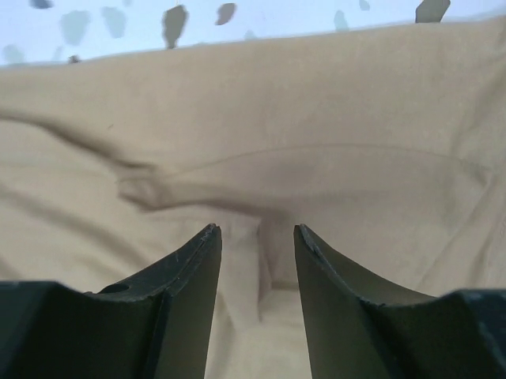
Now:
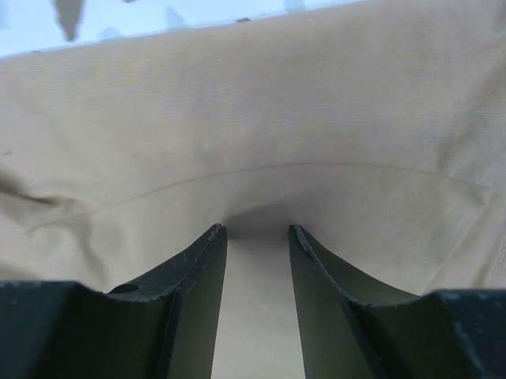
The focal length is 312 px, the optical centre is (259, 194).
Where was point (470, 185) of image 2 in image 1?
[476, 168]
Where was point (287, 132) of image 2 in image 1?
[332, 119]
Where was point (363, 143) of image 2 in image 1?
[391, 130]
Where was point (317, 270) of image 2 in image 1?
on the gripper
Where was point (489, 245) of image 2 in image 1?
[492, 219]
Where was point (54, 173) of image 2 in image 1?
[145, 143]
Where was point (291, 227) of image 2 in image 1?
on the gripper
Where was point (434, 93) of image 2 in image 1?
[449, 94]
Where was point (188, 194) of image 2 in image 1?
[249, 165]
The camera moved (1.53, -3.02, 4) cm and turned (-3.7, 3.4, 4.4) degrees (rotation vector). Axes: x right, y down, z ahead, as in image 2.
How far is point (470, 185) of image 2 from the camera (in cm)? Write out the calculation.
Match in image 1: (476, 168)
Lens distortion: small
Corrected for the turn = (476, 168) rotated by (3.7, -3.4, -4.4) degrees = (448, 134)
Parallax in y = 134 - 185 = -51 px
Pixels from centre = 134 - 194 = -60 px
Depth = (focal length * move down - pixels from centre * move ahead) / parallax = (312 * (-3.02) - (-60) * 4) / (-51) = (-942.24 - (-240)) / (-51) = -702.24 / (-51) = 13.8 cm
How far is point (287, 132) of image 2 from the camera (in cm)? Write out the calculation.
Match in image 1: (332, 119)
Lens distortion: small
Corrected for the turn = (332, 119) rotated by (3.7, -3.4, -4.4) degrees = (307, 94)
Parallax in y = 94 - 132 = -38 px
Pixels from centre = 94 - 194 = -100 px
Depth = (focal length * move down - pixels from centre * move ahead) / parallax = (312 * (-3.02) - (-100) * 4) / (-38) = (-942.24 - (-400)) / (-38) = -542.24 / (-38) = 14.3 cm
